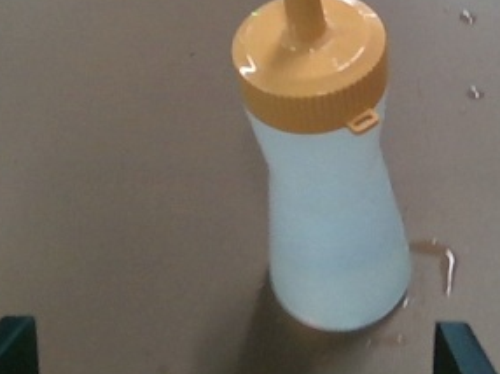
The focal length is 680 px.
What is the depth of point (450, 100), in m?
0.413
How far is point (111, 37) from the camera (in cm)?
49.4
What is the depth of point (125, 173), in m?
0.406
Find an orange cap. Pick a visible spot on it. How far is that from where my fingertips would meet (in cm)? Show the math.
Where the fingertips would meet: pixel (241, 335), depth ≈ 16.4 cm
Orange cap: pixel (310, 49), depth ≈ 22.3 cm
Ahead = object depth − fingertip depth = 22.3 − 16.4 = 5.9 cm
Right of the fingertips ≈ 1.9 cm
Down from the fingertips ≈ -7.3 cm
Total distance = √(ahead² + right² + down²) = √(5.9² + 1.9² + (-7.3)²) = 9.6 cm
